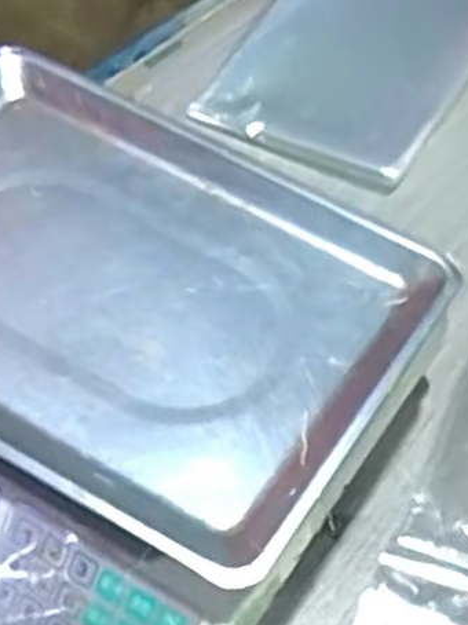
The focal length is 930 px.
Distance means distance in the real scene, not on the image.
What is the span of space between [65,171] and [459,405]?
0.300 m

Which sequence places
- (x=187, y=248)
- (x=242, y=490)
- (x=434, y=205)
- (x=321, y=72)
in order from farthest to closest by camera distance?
(x=321, y=72), (x=434, y=205), (x=187, y=248), (x=242, y=490)

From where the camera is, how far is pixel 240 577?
1.369 feet

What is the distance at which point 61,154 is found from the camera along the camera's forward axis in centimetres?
60.7

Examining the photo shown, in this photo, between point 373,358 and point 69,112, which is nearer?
point 373,358

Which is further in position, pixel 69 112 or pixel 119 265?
pixel 69 112

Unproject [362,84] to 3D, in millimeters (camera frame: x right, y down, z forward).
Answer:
(114, -198, 841)

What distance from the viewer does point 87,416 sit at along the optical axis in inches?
19.18

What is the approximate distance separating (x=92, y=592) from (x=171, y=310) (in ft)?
0.531

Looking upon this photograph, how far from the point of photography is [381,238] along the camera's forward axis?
0.562 metres

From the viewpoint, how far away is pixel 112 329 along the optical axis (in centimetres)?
52.7

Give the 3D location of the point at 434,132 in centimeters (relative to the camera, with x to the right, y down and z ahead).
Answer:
(17.1, -15.1, 80.5)

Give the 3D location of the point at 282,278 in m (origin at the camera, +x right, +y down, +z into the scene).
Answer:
(0.029, -0.019, 0.556)

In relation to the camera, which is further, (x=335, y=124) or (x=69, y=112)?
(x=335, y=124)

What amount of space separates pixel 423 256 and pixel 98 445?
0.715ft

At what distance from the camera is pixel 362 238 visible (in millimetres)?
566

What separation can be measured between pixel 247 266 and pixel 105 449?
0.147 metres

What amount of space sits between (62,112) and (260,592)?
1.099 feet

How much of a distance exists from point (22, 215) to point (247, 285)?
0.467 feet

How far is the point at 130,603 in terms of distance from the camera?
455 millimetres

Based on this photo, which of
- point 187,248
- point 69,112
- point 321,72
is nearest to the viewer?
point 187,248

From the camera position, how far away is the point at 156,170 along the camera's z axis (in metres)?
0.600

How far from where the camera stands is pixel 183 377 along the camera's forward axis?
0.507m
